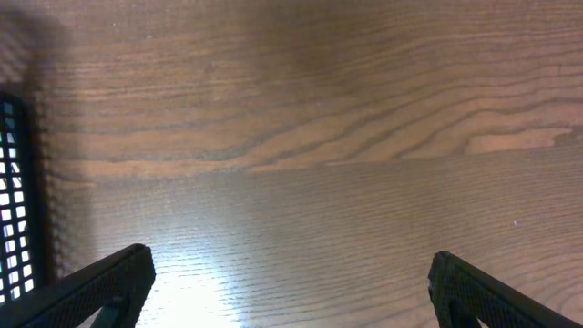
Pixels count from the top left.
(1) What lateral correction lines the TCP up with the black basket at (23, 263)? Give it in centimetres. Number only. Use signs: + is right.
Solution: -22
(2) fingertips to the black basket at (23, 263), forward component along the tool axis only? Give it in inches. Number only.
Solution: 4
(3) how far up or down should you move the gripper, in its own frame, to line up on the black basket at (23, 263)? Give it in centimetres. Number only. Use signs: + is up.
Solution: -11
